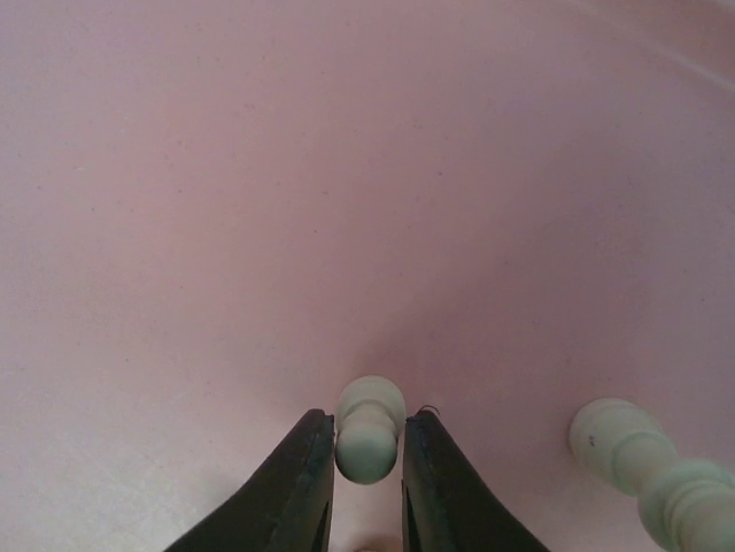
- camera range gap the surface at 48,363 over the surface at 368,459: 29 millimeters
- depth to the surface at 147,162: 106 millimeters
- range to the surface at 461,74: 100 millimeters
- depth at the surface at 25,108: 107 millimeters
